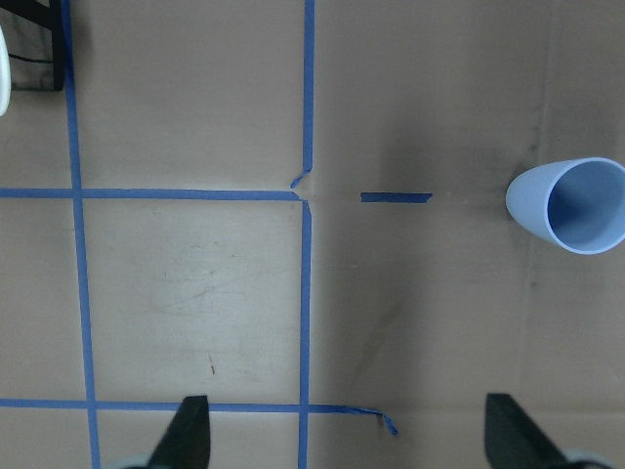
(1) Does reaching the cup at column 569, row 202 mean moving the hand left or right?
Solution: right
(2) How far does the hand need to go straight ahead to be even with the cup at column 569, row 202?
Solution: 11.7 inches
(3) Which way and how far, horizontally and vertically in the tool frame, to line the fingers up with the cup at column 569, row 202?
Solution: 9.5 inches to the right; 2.4 inches up
